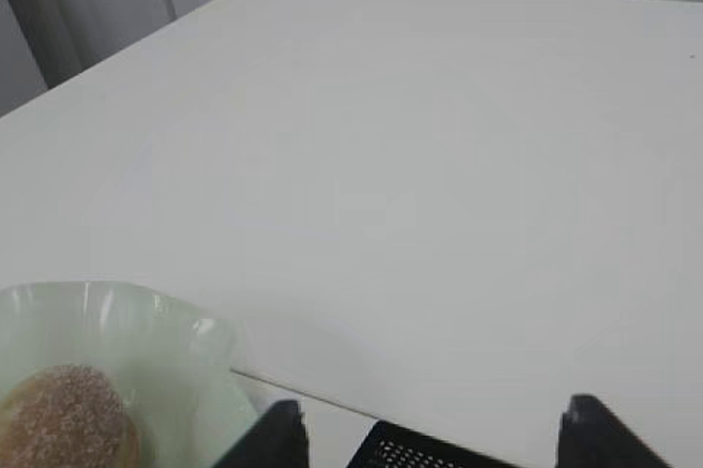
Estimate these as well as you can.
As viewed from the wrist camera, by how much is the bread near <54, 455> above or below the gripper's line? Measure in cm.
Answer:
Down by 10.3 cm.
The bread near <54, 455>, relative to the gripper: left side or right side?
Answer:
Left.
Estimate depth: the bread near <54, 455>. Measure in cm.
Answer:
27.2 cm.
